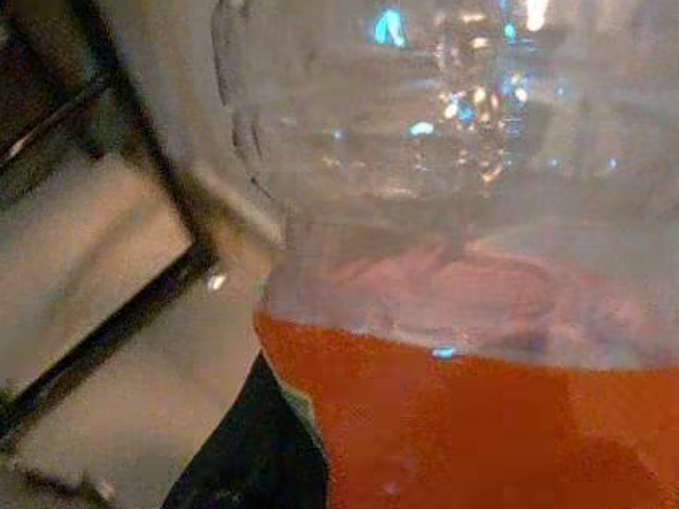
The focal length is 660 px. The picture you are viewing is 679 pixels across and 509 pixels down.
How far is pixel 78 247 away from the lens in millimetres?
852

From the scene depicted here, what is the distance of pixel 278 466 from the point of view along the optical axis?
0.063m

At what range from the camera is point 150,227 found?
84.9 centimetres

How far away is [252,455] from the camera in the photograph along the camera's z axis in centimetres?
6.5

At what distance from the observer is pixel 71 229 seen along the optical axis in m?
0.865

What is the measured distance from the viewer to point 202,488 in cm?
6.3

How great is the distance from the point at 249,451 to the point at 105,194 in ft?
2.864

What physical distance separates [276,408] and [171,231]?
2.639ft

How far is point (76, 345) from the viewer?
31.27 inches

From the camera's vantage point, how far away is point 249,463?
0.064 meters

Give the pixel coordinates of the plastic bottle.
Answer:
[484,253]

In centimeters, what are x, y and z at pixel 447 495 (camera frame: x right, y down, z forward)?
(1.0, 2.2, 5.7)

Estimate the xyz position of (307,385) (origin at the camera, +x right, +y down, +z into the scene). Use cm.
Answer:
(-0.3, 1.3, 6.5)
